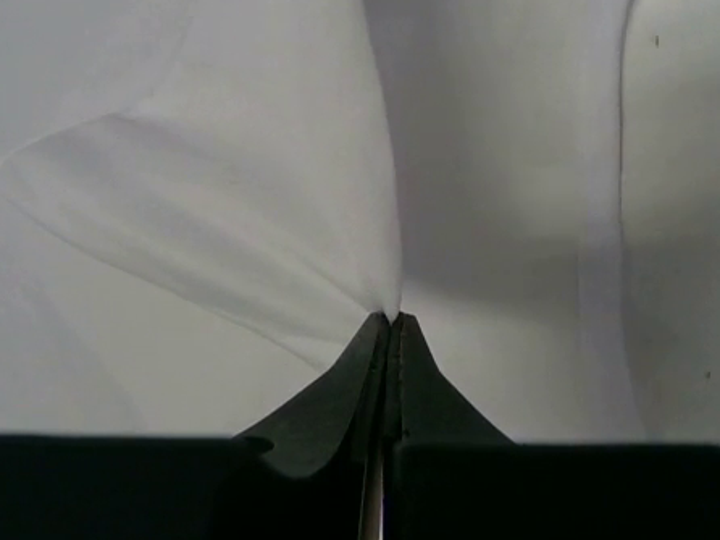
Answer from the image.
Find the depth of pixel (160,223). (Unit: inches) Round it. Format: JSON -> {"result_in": 11}
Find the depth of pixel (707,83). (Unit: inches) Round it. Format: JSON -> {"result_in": 7}
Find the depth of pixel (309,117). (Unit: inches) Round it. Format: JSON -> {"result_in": 9}
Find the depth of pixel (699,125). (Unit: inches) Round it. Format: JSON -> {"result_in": 7}
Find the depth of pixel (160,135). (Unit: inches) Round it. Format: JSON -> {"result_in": 10}
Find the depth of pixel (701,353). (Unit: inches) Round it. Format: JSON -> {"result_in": 8}
